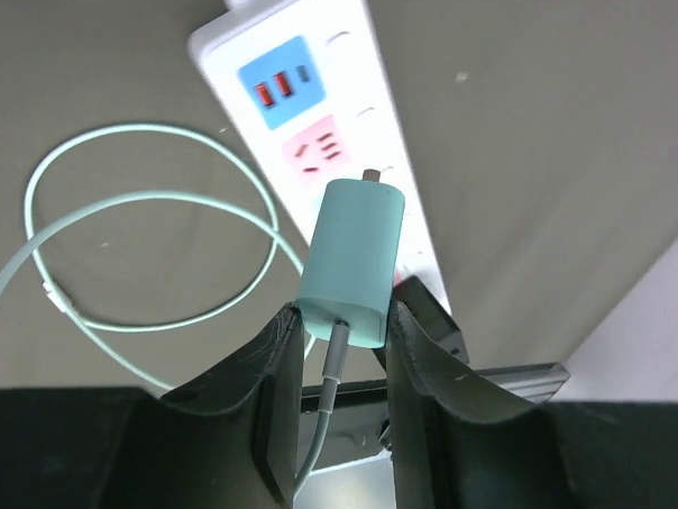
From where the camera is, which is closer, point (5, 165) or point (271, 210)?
point (5, 165)

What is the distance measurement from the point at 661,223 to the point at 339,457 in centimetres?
50.7

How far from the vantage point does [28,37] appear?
178 mm

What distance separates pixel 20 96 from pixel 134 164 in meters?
0.054

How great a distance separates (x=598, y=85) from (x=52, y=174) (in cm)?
38.5

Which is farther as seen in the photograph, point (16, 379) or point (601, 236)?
point (601, 236)

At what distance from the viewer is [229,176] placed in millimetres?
254

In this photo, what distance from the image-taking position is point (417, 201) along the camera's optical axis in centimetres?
29.2

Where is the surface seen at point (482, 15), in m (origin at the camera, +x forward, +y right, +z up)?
(0.262, 0.086, 0.145)

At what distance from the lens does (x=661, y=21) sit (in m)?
0.333

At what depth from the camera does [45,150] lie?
20.5cm

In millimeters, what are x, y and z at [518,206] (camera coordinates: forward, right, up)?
(396, 163, 44)

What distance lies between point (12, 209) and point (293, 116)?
14.6cm

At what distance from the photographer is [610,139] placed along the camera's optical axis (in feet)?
1.300

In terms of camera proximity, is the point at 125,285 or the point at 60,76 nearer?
the point at 60,76

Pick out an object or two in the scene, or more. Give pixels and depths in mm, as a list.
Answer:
- white power strip (347, 52): 207 mm
- teal plug (353, 260): 127 mm

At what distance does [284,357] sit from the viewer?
0.097 m

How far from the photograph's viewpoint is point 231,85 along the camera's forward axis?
194 mm
